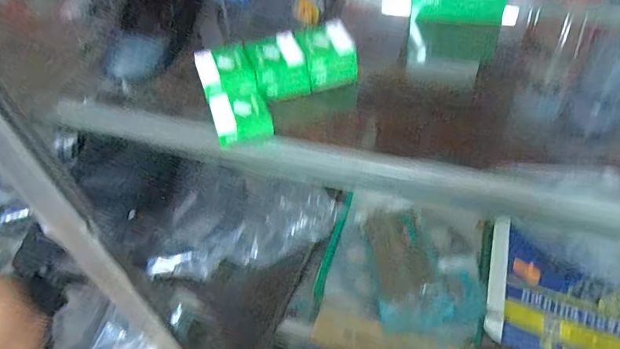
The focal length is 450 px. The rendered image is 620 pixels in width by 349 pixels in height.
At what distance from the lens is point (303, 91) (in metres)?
0.402

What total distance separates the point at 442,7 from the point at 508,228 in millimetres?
346

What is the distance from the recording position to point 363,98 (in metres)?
0.694

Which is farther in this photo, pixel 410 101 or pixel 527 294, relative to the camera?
pixel 410 101

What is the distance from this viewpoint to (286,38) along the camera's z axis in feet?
1.318

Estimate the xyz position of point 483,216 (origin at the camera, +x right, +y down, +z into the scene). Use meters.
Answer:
(0.265, 0.064, 0.690)

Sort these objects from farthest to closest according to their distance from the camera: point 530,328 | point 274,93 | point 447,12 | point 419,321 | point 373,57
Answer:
point 373,57 → point 419,321 → point 530,328 → point 447,12 → point 274,93

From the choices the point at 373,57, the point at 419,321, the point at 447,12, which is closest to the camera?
the point at 447,12

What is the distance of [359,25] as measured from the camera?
2.068ft

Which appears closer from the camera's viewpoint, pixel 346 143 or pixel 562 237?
pixel 562 237

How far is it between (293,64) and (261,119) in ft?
0.185

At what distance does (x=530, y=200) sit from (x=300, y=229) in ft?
1.119

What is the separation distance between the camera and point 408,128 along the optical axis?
69.9 centimetres

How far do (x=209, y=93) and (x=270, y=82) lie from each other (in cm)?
5.2

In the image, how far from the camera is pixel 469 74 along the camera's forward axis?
23.58 inches

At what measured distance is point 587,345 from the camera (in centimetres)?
53.3

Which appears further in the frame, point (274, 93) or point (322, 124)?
point (322, 124)

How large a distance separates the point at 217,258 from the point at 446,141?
38.2cm

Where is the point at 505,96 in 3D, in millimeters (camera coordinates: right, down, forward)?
(259, -103, 596)

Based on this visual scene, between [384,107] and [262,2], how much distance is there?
0.305 meters

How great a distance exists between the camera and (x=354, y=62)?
15.72 inches

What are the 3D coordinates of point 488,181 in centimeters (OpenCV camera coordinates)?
(26.9, 1.0, 67.9)

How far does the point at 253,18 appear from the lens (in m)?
0.431
